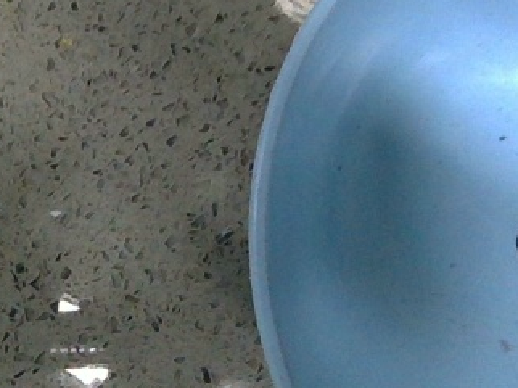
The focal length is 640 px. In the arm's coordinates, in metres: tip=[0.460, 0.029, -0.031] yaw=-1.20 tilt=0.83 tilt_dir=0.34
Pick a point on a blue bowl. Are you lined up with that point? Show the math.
Blue bowl: pixel (499, 55)
Spot straight below the gripper: (251, 217)
Gap right in the picture ≈ 0.067 m
Gap up in the picture ≈ 0.045 m
Picture right, in the arm's axes = (cos(yaw), sin(yaw)) = (cos(-1.20), sin(-1.20)) = (0.362, -0.932)
Picture up, in the arm's axes = (-sin(yaw), cos(yaw)) = (0.932, 0.362)
Move = gap right × picture right + gap up × picture up = 0.067 × (0.362, -0.932) + 0.045 × (0.932, 0.362) = (0.066, -0.046) m
Target = tip + move = (0.460, 0.029) + (0.066, -0.046) = (0.526, -0.017) m
Distance to move = √(0.066² + (-0.046)²) = 0.080 m
Lined up (within 0.02 m)? 0.080 ≥ 0.02, so no
